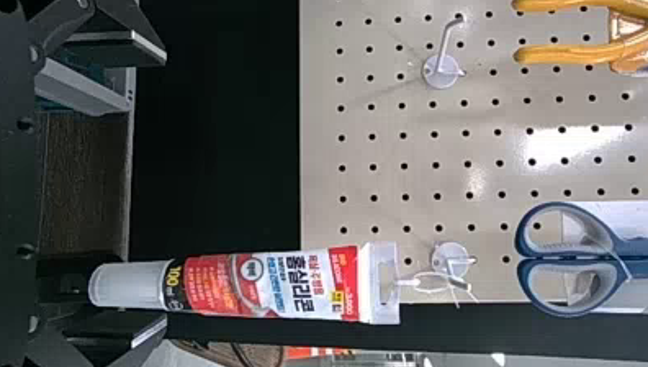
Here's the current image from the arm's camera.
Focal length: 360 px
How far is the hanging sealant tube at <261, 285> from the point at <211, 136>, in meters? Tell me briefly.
Estimated: 0.298 m.
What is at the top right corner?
Yellow-handled pliers
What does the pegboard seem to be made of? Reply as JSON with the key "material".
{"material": "painted metal"}
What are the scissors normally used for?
They are used for cutting things such as paper or fabric.
